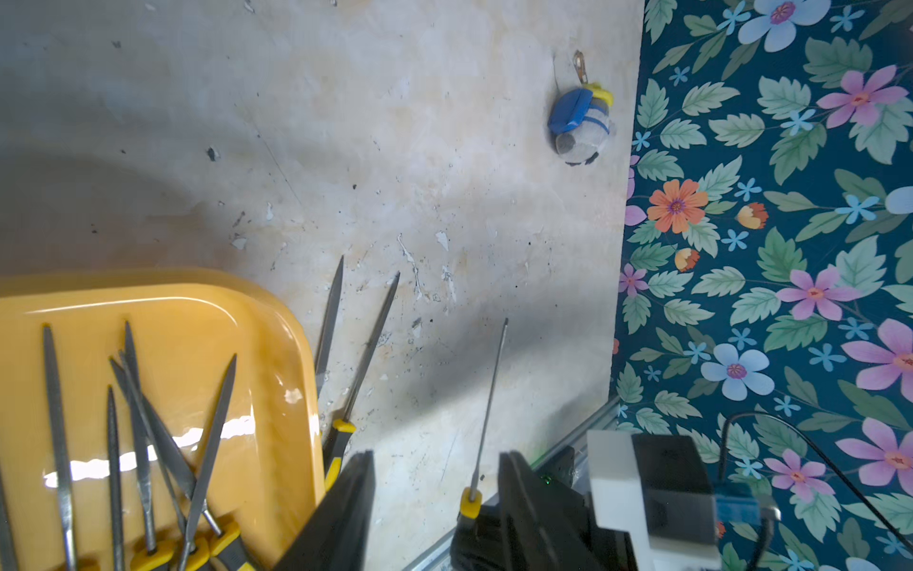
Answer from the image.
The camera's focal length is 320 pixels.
Question: After a 5 centimeters push forward along its pointing axis, is the end effector still shy of the thin dark blade @ column 68, row 526?
A. Yes
B. No
Answer: B.

Question: how far to strafe and how far to raise or lower to aim at the thin dark blade @ column 68, row 526
A. left by 18 centimeters, then up by 8 centimeters
B. left by 18 centimeters, then down by 8 centimeters
C. right by 18 centimeters, then down by 8 centimeters
D. right by 18 centimeters, then up by 8 centimeters
Answer: B.

